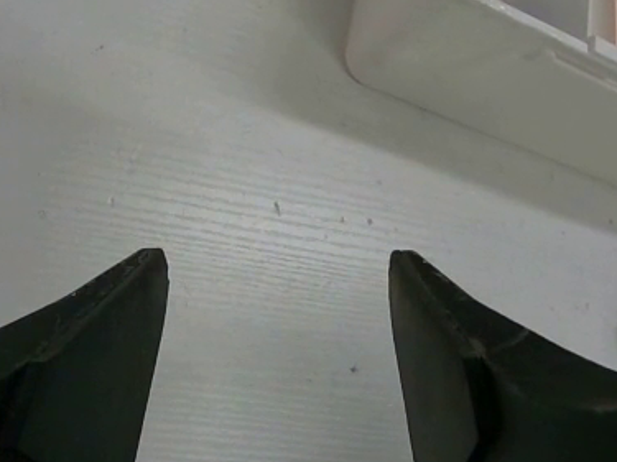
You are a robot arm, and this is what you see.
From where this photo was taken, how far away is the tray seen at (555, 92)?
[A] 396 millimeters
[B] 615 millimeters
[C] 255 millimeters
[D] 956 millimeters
[C] 255 millimeters
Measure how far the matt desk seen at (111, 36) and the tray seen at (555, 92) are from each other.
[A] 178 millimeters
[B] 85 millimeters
[A] 178 millimeters
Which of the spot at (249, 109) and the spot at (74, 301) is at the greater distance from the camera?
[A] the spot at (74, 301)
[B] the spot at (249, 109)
[B] the spot at (249, 109)
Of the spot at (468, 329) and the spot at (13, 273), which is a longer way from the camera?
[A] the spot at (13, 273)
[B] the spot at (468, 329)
[A] the spot at (13, 273)
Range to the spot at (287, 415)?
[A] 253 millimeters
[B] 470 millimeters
[A] 253 millimeters
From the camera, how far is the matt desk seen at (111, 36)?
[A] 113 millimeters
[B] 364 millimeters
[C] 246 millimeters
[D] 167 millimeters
[C] 246 millimeters
